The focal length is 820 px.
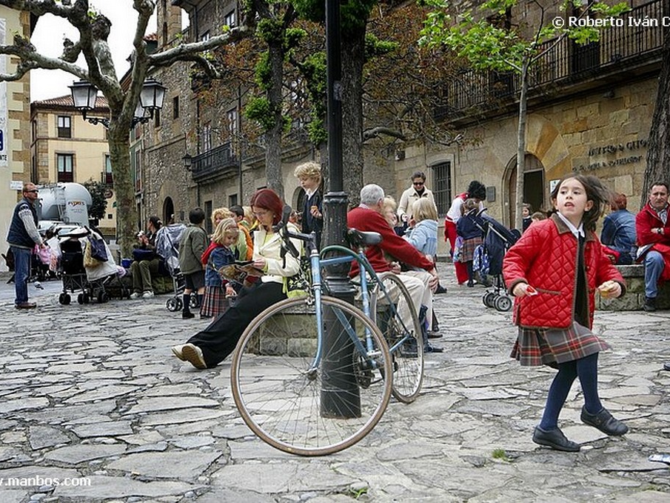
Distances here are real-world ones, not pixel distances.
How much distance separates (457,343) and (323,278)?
154 inches

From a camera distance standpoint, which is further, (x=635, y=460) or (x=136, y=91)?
(x=136, y=91)

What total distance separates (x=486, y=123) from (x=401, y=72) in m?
3.46

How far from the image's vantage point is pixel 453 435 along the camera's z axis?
4.63 m

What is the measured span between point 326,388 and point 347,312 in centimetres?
51

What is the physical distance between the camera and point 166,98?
156ft

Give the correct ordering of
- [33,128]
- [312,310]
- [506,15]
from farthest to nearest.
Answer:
[33,128], [506,15], [312,310]

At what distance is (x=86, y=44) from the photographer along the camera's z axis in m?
15.1

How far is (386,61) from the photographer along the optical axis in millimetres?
23010

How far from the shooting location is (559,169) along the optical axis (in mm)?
22792

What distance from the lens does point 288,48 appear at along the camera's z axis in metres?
16.2

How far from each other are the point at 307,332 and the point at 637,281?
8041 millimetres

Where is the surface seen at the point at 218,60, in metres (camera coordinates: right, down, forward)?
(-3.38, -5.52, 23.74)

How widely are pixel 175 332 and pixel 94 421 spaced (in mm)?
4712

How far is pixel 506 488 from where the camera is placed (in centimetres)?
365

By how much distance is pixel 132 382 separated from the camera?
6.44 metres

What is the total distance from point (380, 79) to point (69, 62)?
9541 millimetres

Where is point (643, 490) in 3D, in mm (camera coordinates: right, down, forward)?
(1347, 1041, 3601)

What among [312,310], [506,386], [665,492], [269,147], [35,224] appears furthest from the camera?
[269,147]

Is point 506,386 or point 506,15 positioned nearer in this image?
point 506,386

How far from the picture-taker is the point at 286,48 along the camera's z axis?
16228mm

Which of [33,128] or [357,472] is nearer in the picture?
[357,472]

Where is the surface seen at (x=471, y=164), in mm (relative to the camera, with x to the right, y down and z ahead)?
(4288, -2727, 25936)
